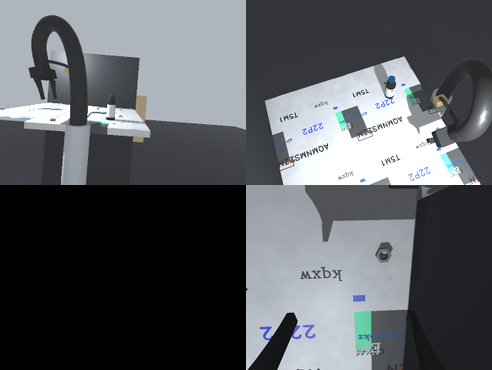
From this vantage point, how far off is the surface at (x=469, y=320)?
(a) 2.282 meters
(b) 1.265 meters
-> (b)
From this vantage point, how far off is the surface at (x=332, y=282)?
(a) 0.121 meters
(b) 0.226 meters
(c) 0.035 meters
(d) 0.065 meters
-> (b)
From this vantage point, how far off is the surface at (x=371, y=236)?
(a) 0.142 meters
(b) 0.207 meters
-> (b)
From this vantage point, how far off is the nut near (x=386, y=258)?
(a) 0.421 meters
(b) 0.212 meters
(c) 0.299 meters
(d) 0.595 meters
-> (b)
